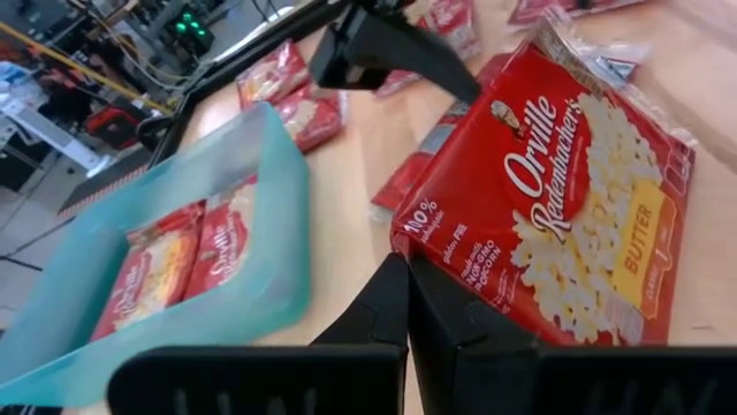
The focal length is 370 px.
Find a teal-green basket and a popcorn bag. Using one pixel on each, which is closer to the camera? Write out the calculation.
Teal-green basket: pixel (58, 369), depth: about 25.0 cm
Popcorn bag: pixel (541, 211), depth: about 14.3 cm
Comparison: 14.3 < 25.0
Answer: popcorn bag
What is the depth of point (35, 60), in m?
3.456
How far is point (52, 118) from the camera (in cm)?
362.1
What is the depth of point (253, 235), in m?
0.217
